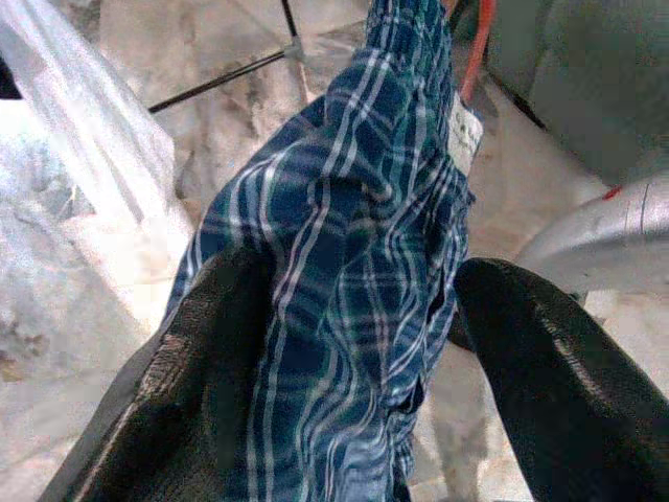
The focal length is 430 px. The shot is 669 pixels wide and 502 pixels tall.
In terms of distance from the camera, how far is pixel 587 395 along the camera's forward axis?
0.062 m

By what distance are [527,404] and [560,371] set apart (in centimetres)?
1.1

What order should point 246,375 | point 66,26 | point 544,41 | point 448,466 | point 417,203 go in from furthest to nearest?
point 544,41 → point 448,466 → point 66,26 → point 417,203 → point 246,375

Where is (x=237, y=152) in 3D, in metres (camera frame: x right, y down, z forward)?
(-0.255, -0.249, 1.074)

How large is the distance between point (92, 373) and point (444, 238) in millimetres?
913

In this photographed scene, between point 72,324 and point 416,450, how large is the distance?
0.752 metres

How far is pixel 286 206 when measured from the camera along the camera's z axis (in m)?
0.098

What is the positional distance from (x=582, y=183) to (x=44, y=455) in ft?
4.183

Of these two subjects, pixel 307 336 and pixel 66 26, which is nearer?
pixel 307 336

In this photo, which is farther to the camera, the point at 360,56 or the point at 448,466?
the point at 448,466

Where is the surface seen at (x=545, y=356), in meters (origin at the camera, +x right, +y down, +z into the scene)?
(0.035, 0.018, 0.070)

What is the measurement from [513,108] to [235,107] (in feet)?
2.436

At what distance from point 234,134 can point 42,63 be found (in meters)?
0.711

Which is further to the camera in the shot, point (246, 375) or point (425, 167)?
point (425, 167)

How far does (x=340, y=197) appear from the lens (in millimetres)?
101

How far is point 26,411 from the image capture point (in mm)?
828

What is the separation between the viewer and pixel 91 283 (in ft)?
3.069

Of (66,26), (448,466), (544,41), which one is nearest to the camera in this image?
(66,26)

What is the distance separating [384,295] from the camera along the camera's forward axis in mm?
129

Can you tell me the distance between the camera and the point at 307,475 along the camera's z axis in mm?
97

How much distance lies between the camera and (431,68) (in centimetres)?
15.3

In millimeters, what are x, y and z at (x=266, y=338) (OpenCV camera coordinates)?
(-15, 18, 88)

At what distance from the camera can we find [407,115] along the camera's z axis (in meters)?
0.140
